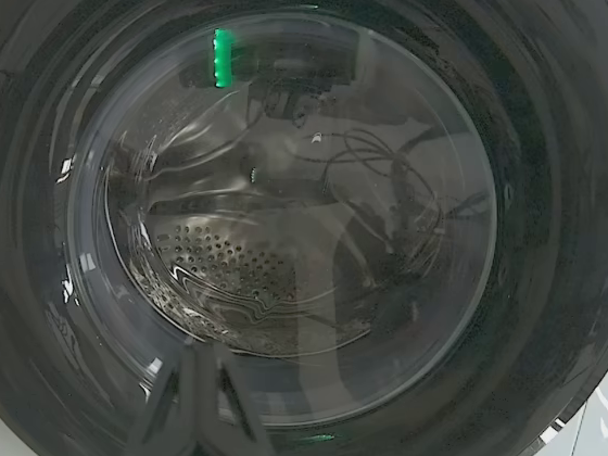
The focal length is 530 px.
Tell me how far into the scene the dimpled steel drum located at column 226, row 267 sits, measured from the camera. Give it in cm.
The depth is 38.0 cm.
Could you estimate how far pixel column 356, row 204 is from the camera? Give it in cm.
Looks like 36.6 cm.
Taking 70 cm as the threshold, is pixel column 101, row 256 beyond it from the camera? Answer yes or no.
no
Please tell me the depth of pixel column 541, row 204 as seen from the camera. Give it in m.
Depth: 0.331 m.
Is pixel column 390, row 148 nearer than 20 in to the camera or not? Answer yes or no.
yes
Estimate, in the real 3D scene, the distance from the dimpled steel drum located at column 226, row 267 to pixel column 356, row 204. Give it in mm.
About 101 mm.
